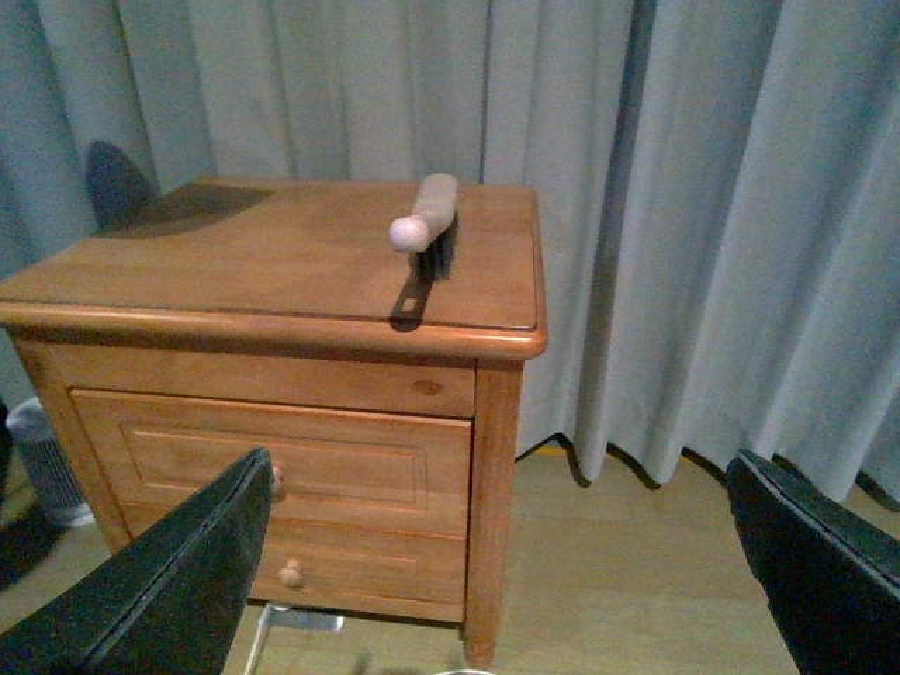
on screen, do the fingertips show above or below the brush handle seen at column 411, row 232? below
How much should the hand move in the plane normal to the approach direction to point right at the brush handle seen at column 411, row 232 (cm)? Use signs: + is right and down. (-3.6, 5.7)
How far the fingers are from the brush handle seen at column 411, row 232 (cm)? 30.5
